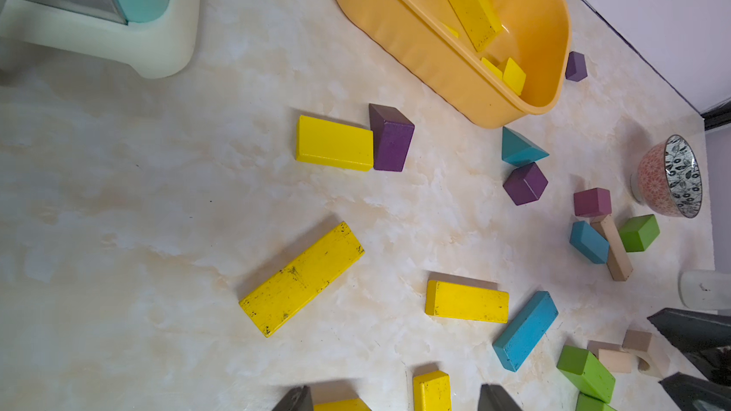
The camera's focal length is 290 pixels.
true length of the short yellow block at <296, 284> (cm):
8.9
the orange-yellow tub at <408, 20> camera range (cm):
23.2
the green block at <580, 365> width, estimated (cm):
3.6
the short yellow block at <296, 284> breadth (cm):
2.9
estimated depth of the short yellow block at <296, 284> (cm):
20.4
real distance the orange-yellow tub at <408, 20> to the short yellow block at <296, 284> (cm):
21.2
